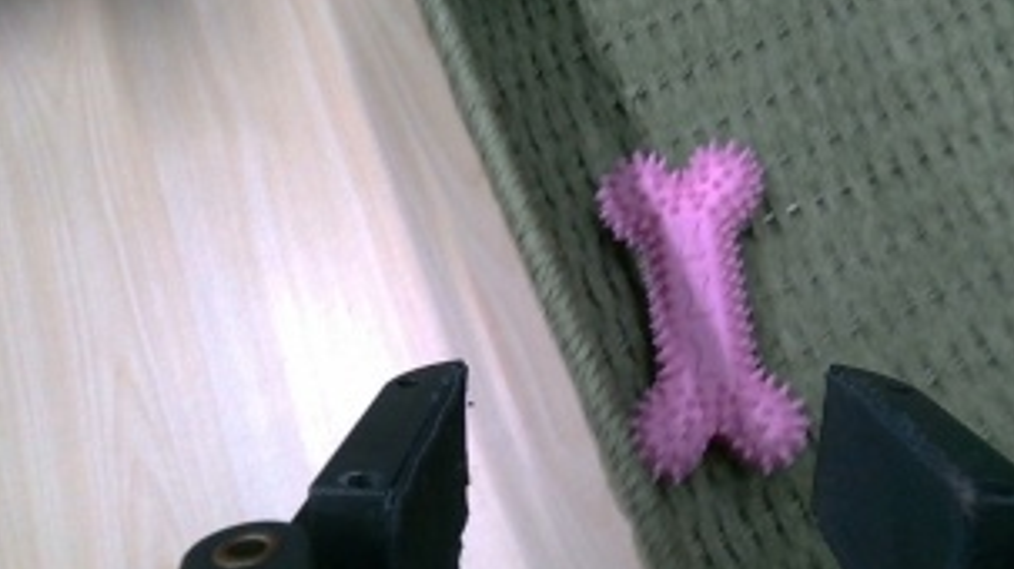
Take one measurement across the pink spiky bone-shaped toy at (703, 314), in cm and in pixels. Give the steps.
Actual span ≈ 9.7 cm
Opposite edges: (680, 168), (724, 443)
Span in pixels = √((724 − 680)² + (443 − 168)²) = 278 px
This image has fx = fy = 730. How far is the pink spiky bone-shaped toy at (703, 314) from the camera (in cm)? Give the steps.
Distance = focal length × actual span ÷ span in pixels = 730 × 9.7 ÷ 278 = 25.5 cm
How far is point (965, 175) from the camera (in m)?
0.271
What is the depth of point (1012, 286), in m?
0.258
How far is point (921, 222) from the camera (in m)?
0.269
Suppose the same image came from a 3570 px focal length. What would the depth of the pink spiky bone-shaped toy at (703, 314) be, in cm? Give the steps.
Distance = focal length × actual span ÷ span in pixels = 3570 × 9.7 ÷ 278 = 124.6 cm
